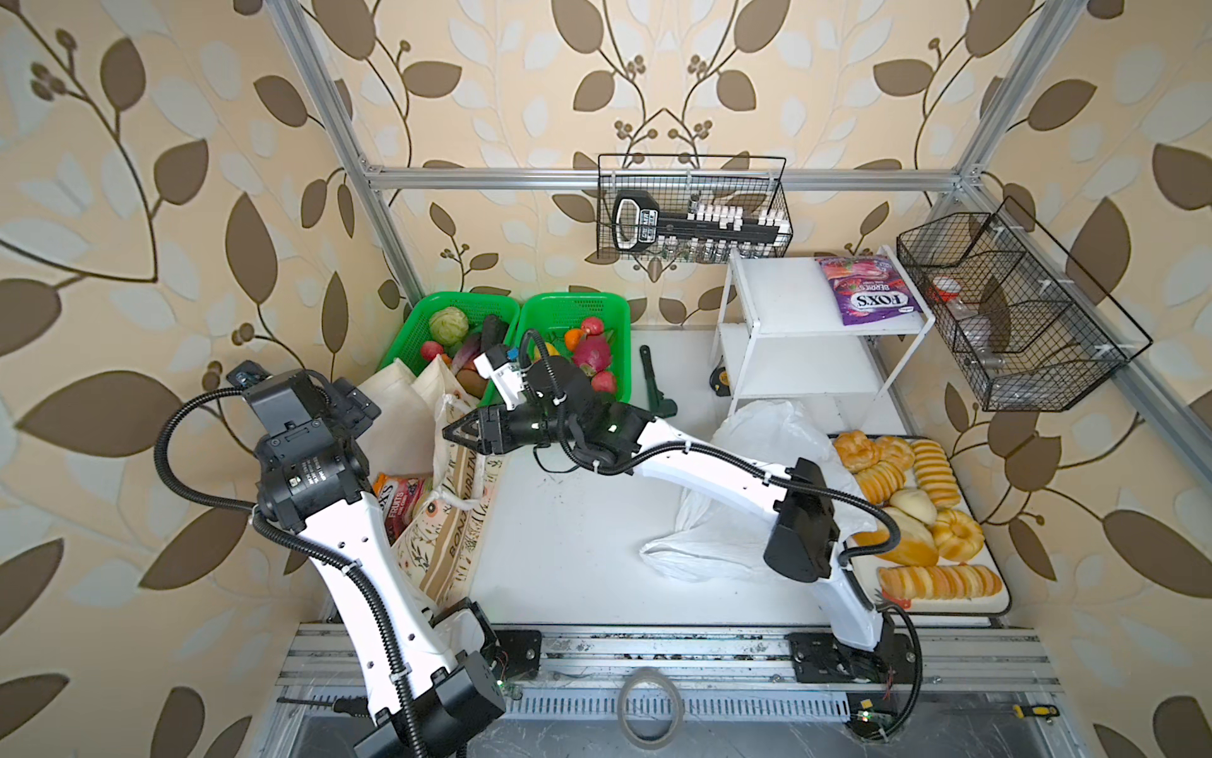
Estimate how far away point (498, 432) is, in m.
0.604
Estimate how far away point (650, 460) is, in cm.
54.5
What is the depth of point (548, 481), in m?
0.955
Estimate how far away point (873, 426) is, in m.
1.036
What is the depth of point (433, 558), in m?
0.691
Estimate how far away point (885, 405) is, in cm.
108.0
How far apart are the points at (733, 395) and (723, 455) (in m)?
0.378
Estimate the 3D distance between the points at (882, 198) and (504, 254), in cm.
83.6
